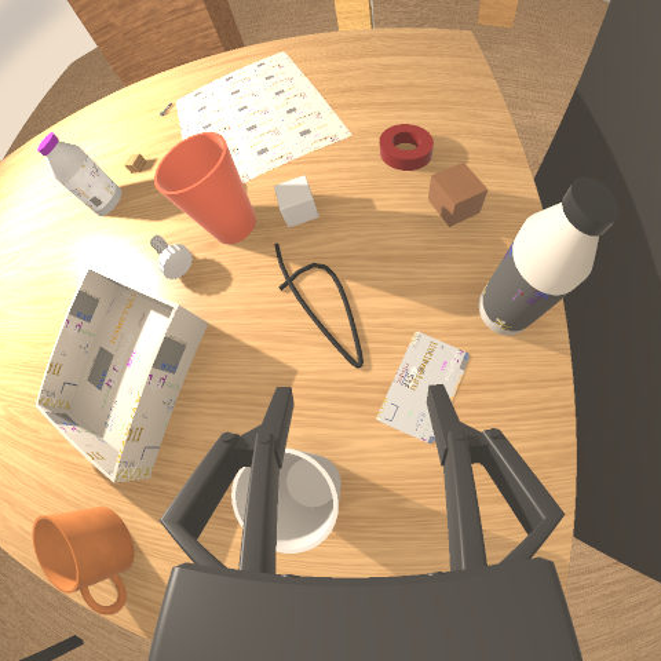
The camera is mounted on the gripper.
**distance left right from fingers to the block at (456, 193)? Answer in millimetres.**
right by 92

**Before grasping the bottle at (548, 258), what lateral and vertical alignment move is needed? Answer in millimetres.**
right by 109, up by 52

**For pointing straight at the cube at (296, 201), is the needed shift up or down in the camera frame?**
up

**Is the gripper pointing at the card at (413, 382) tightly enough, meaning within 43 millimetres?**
Nope

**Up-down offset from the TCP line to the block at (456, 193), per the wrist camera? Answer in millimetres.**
up by 66

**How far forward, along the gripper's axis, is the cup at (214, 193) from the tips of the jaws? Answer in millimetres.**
168

